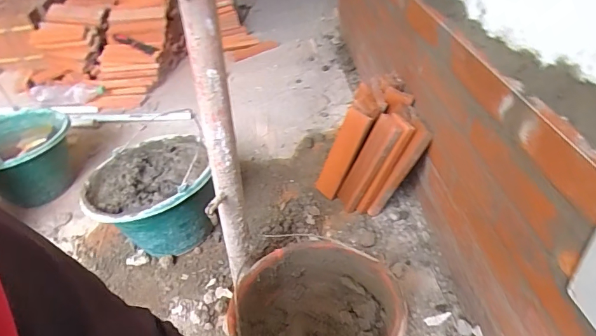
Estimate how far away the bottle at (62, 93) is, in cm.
147.7
